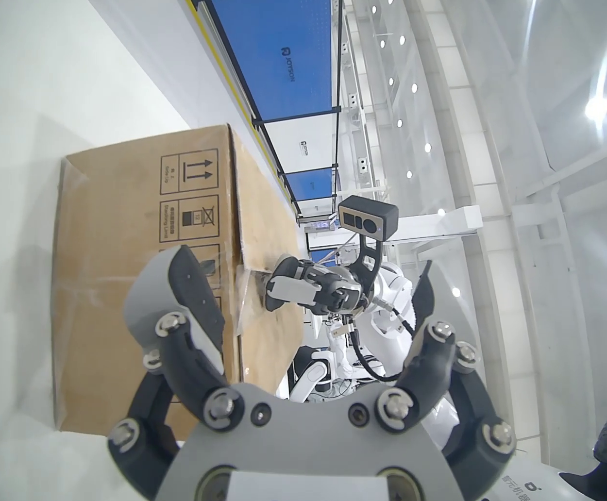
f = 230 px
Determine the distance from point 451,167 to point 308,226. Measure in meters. 3.60 metres.
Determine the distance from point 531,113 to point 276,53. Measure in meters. 4.41 metres.
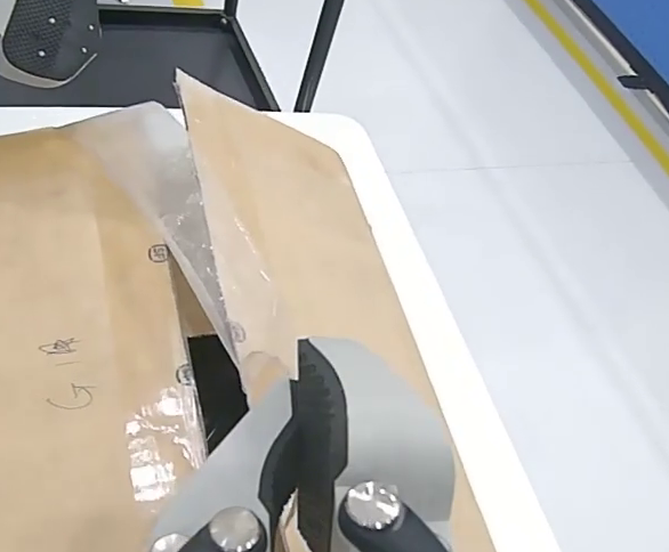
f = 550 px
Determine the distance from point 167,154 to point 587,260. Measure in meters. 1.53 metres.
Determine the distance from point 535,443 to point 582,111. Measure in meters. 1.38 metres.
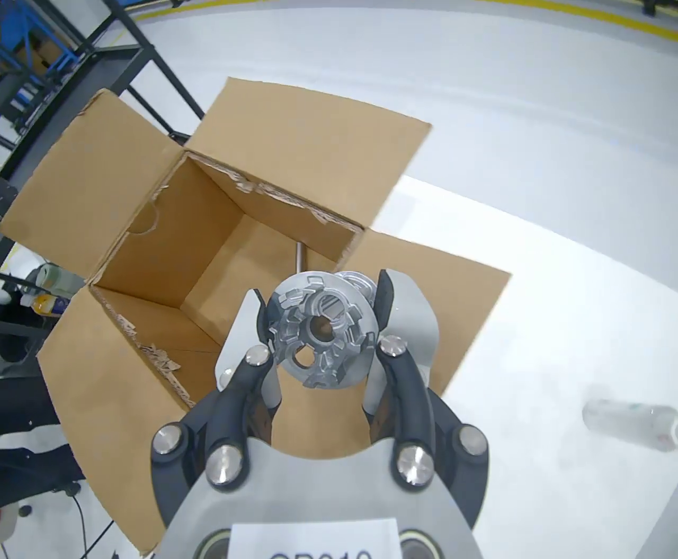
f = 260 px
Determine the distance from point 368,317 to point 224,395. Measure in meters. 0.06 metres.
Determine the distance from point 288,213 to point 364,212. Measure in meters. 0.12 metres.
